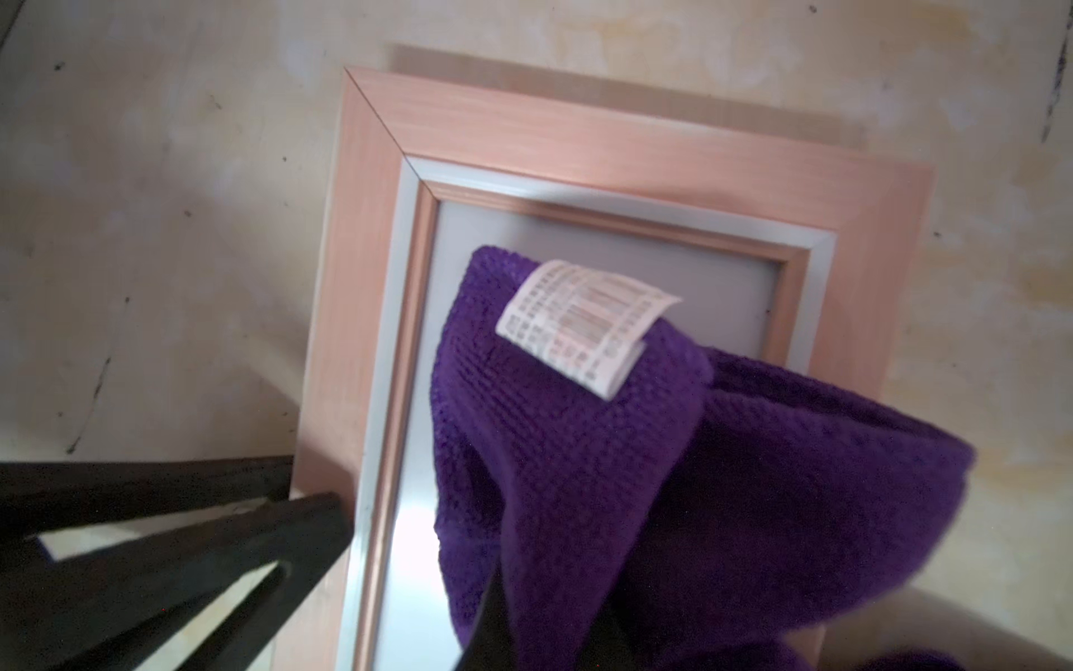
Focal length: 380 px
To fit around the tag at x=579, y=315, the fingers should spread three centimetres.
